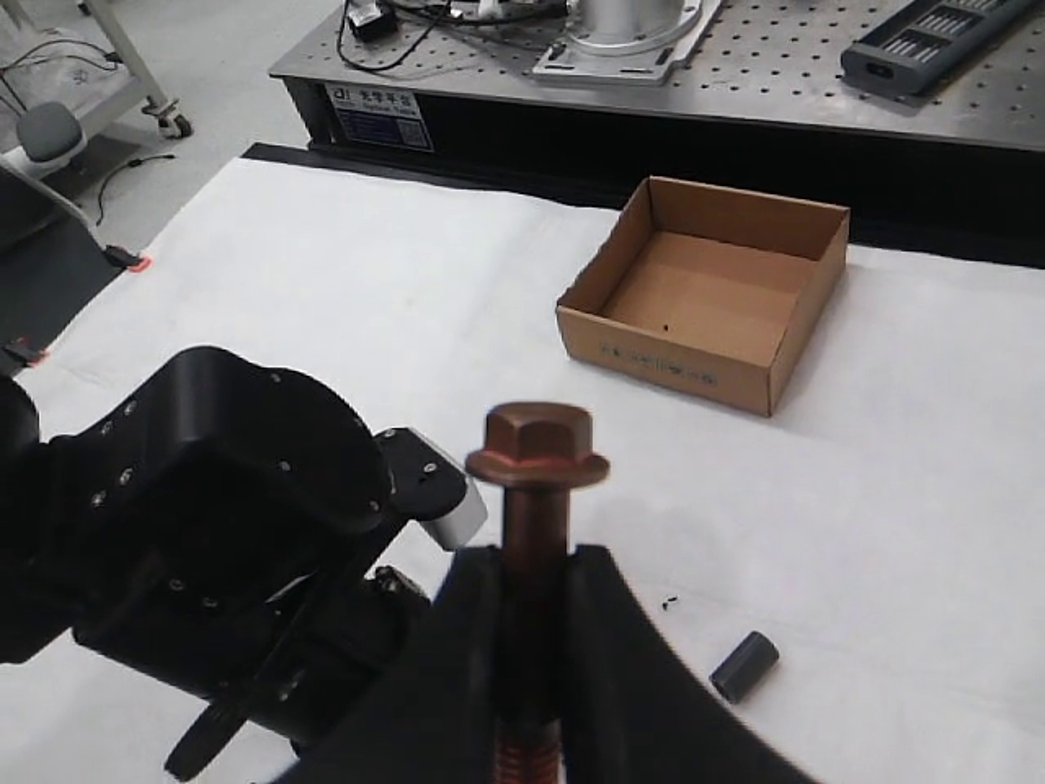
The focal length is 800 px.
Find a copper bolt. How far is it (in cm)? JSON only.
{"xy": [539, 456], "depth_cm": 10.5}
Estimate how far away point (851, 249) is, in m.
0.579
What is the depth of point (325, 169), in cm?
80.7
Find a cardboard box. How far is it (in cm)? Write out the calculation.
Location: (702, 298)
Edge pixels: (598, 252), (818, 316)
Apparent size = sqrt((818 - 598)**2 + (316 - 252)**2) = 229 px
Physical size ~ 15.4 cm
Depth = focal length * physical size / apparent size = 800 * 15.4 / 229 = 53.8 cm
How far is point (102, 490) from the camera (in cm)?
22.7
